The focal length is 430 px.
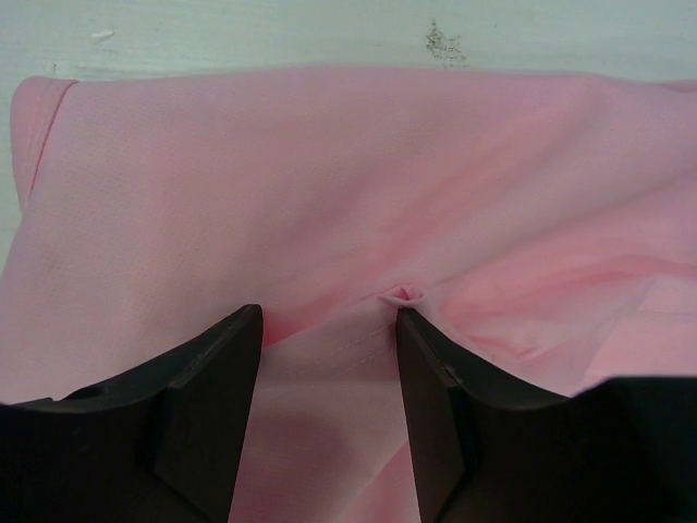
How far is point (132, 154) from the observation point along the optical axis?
13.7 centimetres

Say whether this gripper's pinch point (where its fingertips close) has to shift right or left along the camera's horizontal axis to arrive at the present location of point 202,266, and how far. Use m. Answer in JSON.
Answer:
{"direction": "left", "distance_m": 0.042}

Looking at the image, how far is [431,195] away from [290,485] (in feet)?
0.386

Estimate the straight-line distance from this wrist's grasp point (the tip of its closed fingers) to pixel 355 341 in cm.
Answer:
1.3

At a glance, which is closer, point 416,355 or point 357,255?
point 416,355

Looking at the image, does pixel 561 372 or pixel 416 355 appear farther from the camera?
pixel 561 372

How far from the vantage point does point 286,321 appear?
0.495ft

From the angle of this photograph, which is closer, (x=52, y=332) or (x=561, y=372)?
(x=52, y=332)

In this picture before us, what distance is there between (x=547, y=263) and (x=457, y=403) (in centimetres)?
12.1

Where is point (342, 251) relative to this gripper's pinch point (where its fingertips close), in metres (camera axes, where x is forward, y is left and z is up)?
(0.002, -0.005, 0.023)

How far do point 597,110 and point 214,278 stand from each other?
154 millimetres

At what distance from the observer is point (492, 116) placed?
0.155 meters

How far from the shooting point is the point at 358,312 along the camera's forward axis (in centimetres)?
14.9

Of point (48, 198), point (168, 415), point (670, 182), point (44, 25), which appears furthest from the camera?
point (670, 182)

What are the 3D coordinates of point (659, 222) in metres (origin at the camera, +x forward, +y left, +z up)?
(0.182, -0.137, 0.020)

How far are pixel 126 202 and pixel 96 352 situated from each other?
1.97 inches

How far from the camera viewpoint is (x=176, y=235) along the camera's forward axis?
0.140 m

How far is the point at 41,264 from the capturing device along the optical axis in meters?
0.134

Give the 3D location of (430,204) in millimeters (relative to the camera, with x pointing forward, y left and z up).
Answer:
(154, -31, 23)

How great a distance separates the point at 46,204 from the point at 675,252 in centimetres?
24.8

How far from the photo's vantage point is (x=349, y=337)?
15.0 cm

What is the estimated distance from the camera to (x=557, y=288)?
0.173 meters

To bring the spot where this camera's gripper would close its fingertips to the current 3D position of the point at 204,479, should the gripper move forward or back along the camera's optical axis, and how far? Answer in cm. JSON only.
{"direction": "back", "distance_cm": 5.6}

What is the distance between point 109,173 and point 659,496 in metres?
0.152

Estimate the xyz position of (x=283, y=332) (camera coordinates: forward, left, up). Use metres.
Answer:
(0.151, 0.022, -0.023)

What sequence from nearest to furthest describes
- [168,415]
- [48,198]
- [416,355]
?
1. [168,415]
2. [416,355]
3. [48,198]

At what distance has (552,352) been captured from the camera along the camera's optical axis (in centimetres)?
16.8
